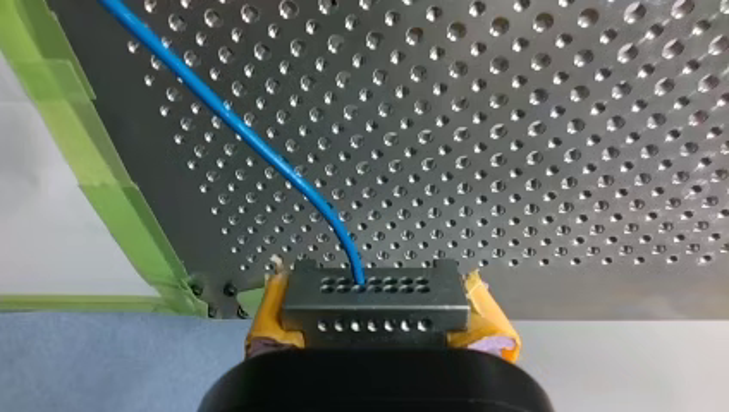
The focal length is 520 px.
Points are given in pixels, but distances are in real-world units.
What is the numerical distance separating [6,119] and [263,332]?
30.9 centimetres

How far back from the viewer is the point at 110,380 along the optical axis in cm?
54.0

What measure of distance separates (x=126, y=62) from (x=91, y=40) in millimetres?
19

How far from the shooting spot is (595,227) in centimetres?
33.2

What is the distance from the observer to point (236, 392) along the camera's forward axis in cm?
7.9

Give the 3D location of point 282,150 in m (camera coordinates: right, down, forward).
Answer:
(-0.051, -0.043, 0.314)

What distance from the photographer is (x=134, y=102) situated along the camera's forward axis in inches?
11.93

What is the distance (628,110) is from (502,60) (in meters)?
0.072

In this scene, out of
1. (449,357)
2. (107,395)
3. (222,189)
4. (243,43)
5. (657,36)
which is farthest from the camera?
(107,395)

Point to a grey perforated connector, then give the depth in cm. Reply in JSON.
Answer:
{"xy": [373, 304], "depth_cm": 11.3}

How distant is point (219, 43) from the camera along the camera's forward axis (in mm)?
270

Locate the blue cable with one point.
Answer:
(258, 141)

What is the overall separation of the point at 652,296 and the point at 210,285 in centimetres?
33.2

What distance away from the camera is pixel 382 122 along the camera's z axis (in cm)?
29.2

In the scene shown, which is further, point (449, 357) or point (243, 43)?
point (243, 43)

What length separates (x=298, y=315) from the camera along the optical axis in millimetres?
113

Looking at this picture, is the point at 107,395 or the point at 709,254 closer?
the point at 709,254

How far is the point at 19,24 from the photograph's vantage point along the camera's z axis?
27.7 cm

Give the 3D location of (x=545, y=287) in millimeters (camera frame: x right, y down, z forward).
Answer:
(129, 48, 373)
